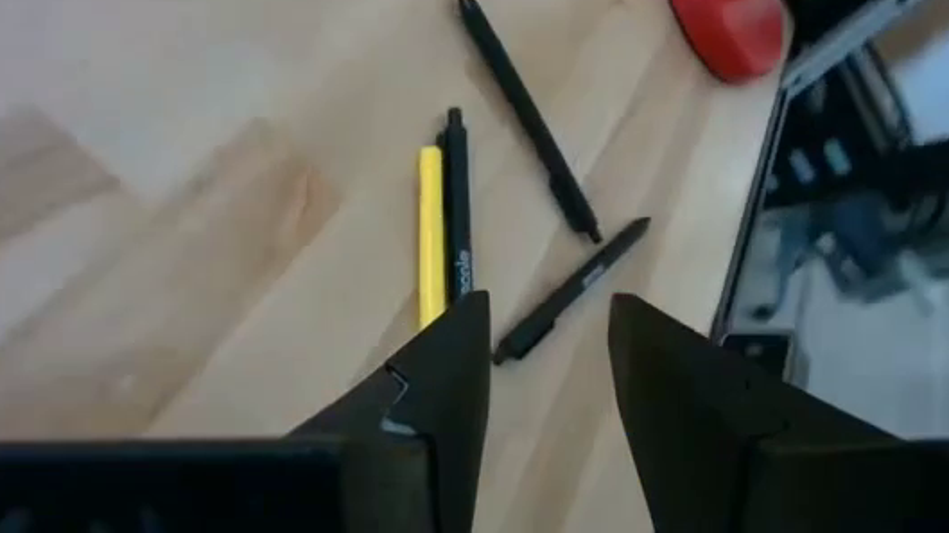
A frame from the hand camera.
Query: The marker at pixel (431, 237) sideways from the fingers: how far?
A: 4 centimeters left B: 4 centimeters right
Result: A: 4 centimeters left
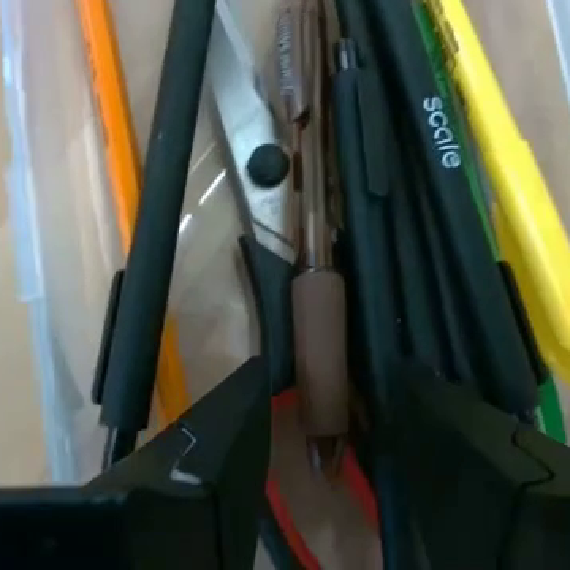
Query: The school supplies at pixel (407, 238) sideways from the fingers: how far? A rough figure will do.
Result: 2 centimeters right
